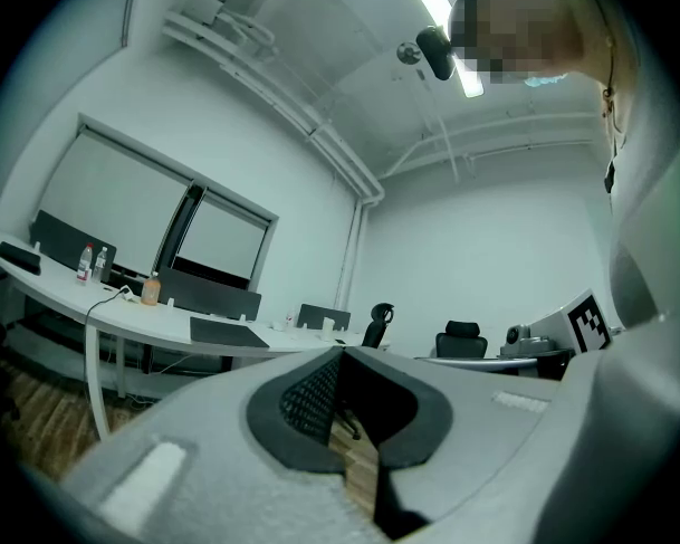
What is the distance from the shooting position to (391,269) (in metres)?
2.194

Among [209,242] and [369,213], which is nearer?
[209,242]

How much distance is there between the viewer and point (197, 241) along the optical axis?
3.789ft

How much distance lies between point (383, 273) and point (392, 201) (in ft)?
3.899

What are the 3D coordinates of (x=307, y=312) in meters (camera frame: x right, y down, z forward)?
(-0.329, 0.411, 1.678)

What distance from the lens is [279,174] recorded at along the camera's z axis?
5.048 feet

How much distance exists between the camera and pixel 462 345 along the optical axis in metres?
1.361

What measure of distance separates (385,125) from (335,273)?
7.406 ft

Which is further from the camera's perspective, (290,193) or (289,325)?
(290,193)

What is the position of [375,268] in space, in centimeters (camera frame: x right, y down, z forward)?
(50.2, -4.6, 233.8)

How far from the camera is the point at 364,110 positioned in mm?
1730

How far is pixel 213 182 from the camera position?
1.092 meters

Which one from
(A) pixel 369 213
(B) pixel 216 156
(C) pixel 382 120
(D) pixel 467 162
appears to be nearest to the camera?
(B) pixel 216 156

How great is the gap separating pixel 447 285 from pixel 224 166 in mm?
2502

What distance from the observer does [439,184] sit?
6.829 ft

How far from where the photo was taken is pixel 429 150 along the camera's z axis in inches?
81.24

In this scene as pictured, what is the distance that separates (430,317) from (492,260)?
0.947 meters

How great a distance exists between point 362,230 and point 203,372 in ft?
8.884

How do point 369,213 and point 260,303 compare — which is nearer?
point 260,303

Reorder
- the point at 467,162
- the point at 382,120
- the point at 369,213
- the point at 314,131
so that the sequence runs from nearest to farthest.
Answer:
the point at 314,131 → the point at 467,162 → the point at 382,120 → the point at 369,213

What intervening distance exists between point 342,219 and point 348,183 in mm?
652

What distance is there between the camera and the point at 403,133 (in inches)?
77.20

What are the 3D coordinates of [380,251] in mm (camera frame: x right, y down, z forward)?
(578, -288, 2372)
